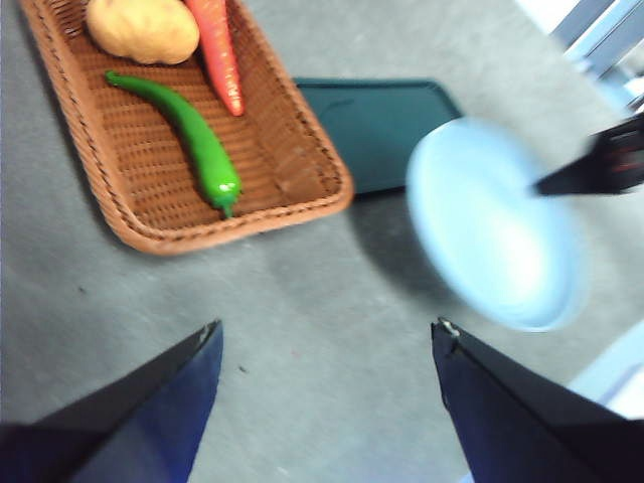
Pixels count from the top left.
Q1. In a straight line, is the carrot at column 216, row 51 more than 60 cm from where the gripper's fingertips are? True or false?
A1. False.

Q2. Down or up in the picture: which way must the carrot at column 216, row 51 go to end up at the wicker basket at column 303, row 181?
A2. Down.

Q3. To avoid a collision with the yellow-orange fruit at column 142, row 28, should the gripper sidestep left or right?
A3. Right.

